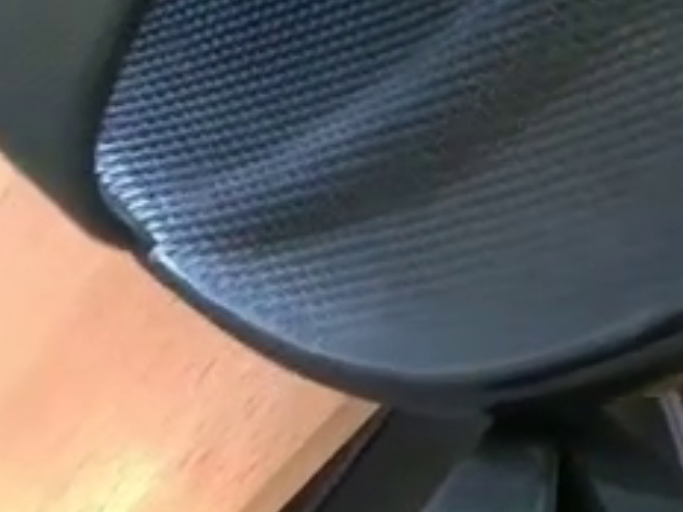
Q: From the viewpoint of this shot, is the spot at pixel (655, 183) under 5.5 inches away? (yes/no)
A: yes
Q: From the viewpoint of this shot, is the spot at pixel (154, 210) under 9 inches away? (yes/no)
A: yes
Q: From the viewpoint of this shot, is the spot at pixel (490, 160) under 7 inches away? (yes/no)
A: yes
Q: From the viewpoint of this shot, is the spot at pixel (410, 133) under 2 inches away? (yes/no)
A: no
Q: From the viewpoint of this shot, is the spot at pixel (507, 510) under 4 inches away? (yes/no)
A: yes
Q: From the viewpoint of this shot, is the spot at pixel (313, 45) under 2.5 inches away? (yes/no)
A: no
